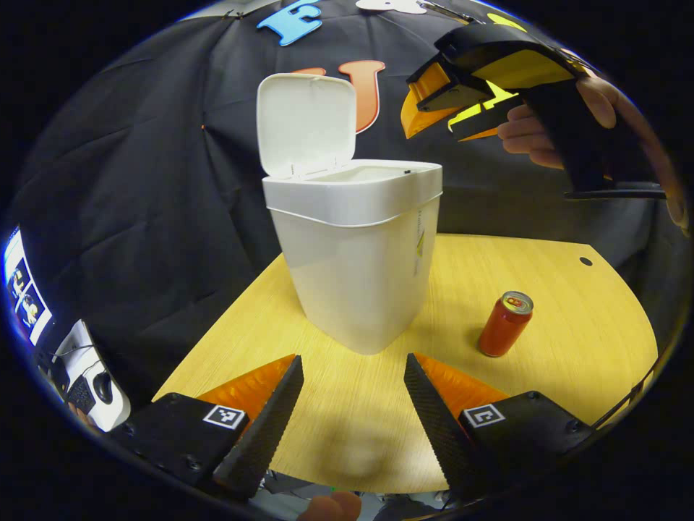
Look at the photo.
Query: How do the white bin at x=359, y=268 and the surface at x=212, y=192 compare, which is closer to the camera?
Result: white bin at x=359, y=268
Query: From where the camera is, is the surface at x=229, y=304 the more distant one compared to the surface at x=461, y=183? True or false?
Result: True.
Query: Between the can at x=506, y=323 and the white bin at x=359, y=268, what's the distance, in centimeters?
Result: 22.0
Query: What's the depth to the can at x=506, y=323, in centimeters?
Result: 24.6
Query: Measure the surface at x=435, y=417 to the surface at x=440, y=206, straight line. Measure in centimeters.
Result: 59.9
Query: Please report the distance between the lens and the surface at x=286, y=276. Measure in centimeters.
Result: 54.9
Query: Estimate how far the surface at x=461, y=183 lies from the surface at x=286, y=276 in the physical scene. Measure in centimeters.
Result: 51.6
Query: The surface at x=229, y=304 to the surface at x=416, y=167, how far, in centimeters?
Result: 79.3
